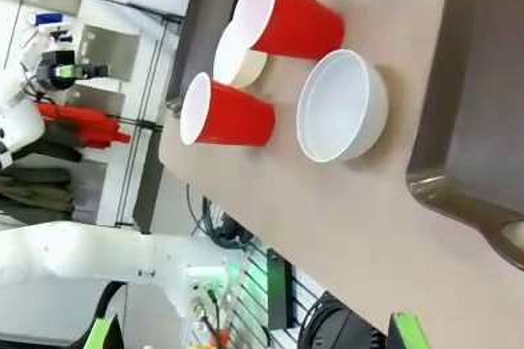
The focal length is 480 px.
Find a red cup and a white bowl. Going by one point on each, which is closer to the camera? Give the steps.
Red cup: pixel (222, 115), depth ≈ 60.3 cm
White bowl: pixel (343, 105), depth ≈ 48.9 cm
Comparison: 48.9 < 60.3
Answer: white bowl
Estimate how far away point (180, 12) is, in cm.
425.1
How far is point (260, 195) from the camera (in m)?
0.661
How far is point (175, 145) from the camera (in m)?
1.043
